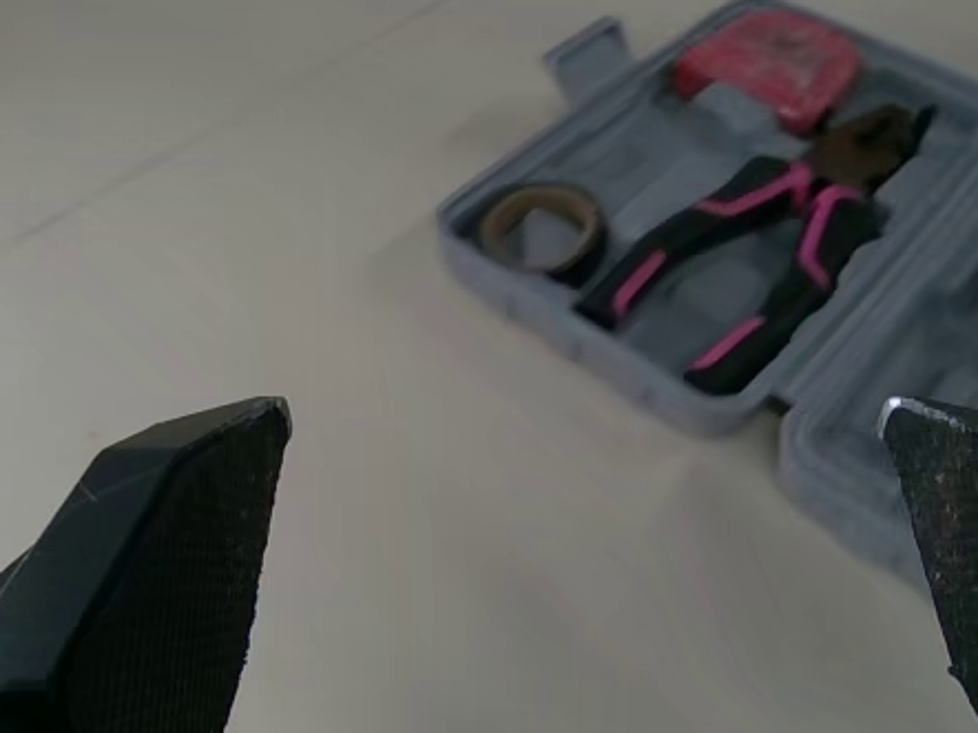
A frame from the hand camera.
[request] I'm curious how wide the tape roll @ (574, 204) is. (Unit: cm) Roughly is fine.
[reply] 4 centimeters
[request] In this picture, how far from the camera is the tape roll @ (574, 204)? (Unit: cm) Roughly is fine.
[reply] 29 centimeters
